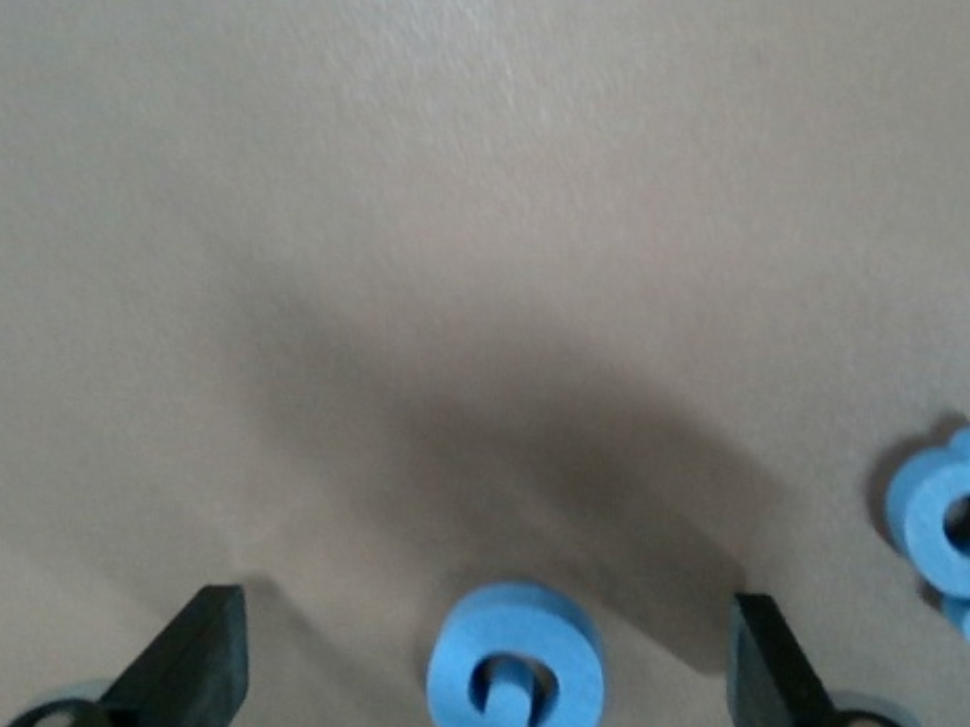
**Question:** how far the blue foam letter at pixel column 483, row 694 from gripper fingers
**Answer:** 0.6 inches

